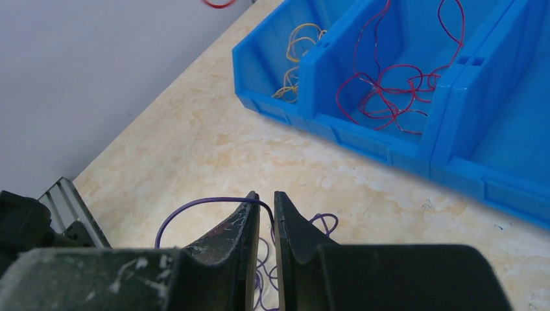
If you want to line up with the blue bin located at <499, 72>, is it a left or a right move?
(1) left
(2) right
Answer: (2)
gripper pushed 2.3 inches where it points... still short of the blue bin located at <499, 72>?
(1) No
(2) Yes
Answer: (2)
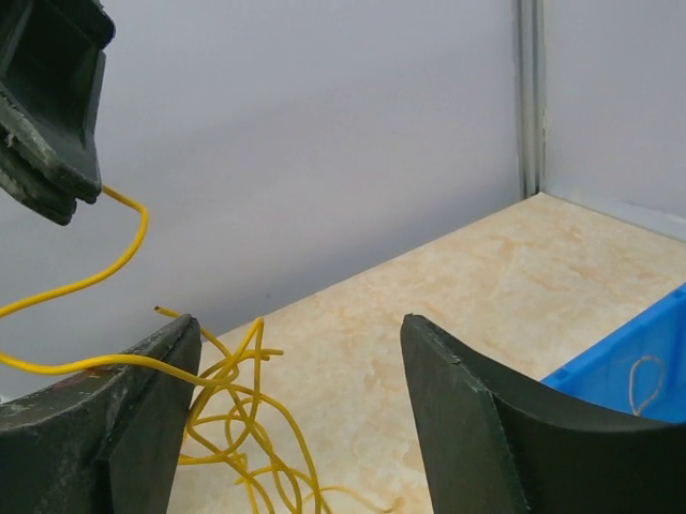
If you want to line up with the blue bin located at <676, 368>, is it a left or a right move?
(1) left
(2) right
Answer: (2)
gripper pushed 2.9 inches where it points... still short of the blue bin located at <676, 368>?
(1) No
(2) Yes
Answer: (2)
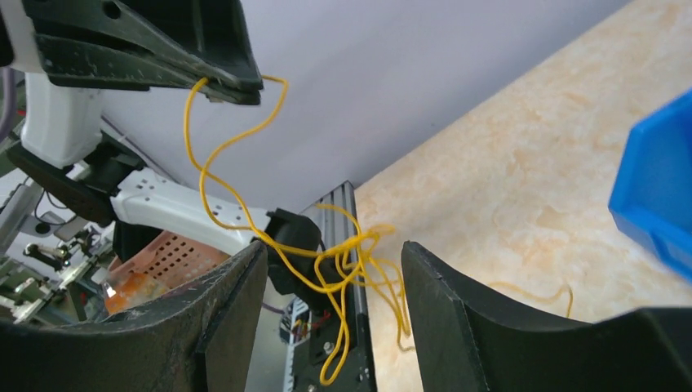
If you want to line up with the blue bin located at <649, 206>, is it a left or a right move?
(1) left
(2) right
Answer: (2)
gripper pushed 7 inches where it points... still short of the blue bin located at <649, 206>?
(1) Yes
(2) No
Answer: (2)
